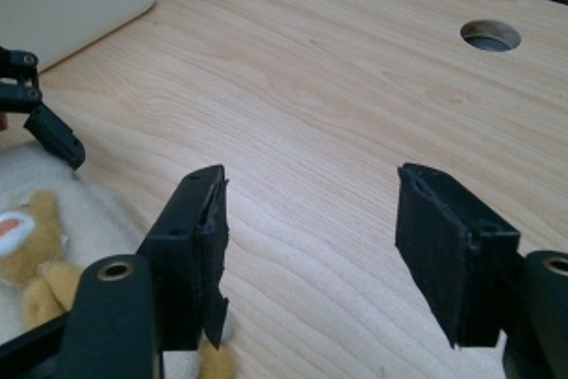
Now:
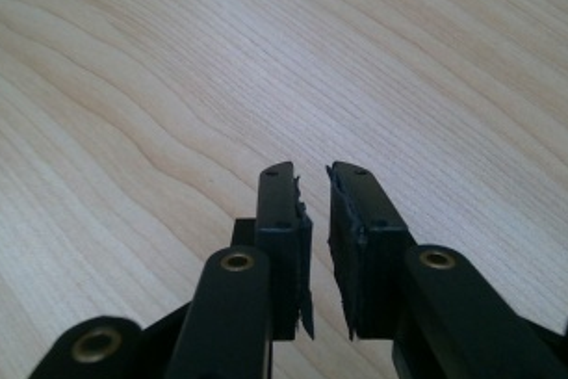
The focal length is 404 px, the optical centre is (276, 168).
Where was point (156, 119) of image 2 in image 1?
[242, 218]
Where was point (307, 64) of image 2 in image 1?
[340, 175]
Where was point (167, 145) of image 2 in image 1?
[253, 235]
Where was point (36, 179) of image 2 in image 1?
hidden
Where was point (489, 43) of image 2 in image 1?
[458, 154]
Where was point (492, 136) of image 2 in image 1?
hidden
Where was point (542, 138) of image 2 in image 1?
[507, 211]
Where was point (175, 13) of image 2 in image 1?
[245, 149]
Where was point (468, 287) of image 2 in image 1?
on the gripper
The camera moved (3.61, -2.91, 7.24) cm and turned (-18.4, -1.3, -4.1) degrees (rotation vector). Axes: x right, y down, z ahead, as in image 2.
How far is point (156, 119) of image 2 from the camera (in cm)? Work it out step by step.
Match in image 1: (242, 218)
Lens distortion: small
With the camera's turn undone = (242, 218) rotated by (18.4, 1.3, 4.1) degrees = (252, 85)
Disparity in x = 252 − 156 = 96 px
Pixels from centre = 252 − 276 = -24 px
Depth = (focal length × move right − pixels from centre × move ahead) / disparity = (404 × 3.61 − (-24) × 7.24) / 96 = (1458.44 − (-173.76)) / 96 = 1632.2 / 96 = 17.0 cm
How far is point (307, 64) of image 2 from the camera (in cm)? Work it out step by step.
Match in image 1: (340, 175)
Lens distortion: small
With the camera's turn undone = (340, 175) rotated by (18.4, 1.3, 4.1) degrees = (357, 46)
Disparity in x = 357 − 307 = 50 px
Pixels from centre = 357 − 276 = 81 px
Depth = (focal length × move right − pixels from centre × move ahead) / disparity = (404 × 3.61 − 81 × 7.24) / 50 = (1458.44 − 586.44) / 50 = 872 / 50 = 17.4 cm
